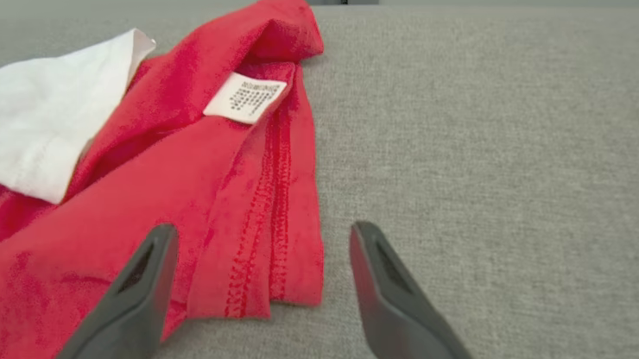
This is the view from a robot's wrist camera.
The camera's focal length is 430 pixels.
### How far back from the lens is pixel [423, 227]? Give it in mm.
153 mm

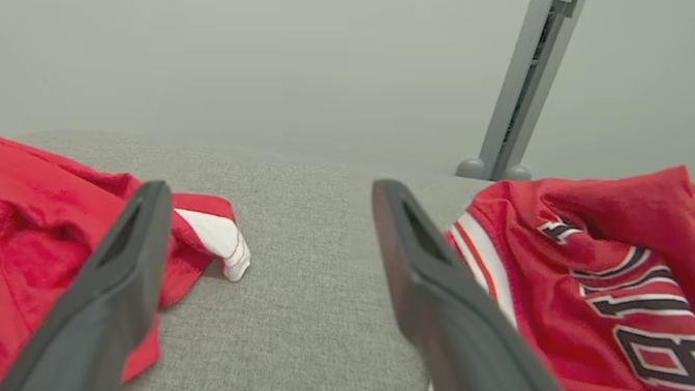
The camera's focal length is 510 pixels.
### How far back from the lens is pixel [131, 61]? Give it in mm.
720 mm

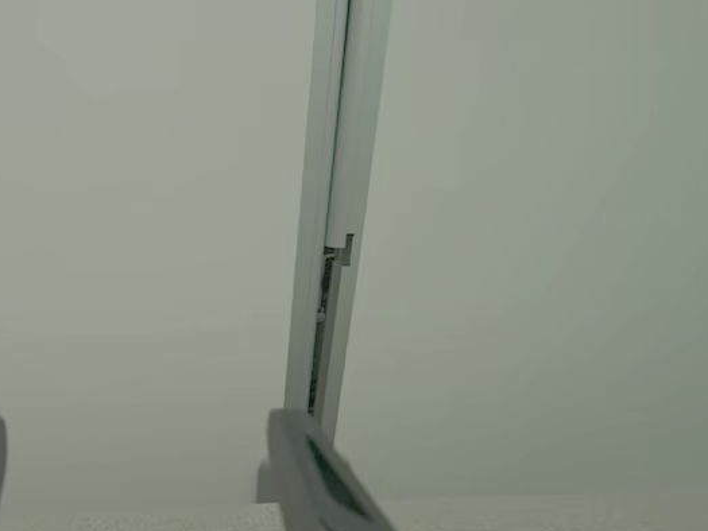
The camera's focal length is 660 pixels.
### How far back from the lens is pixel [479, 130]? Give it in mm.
766 mm

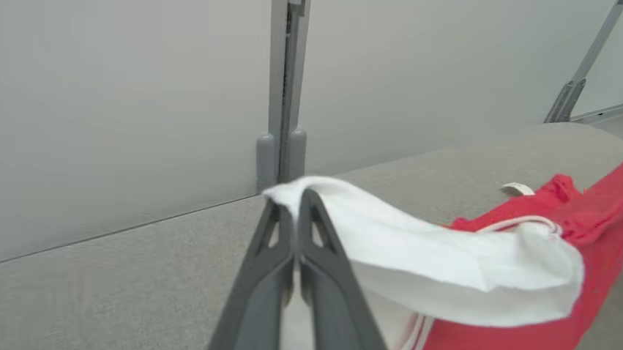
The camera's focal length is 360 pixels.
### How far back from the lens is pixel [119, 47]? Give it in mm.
507 mm

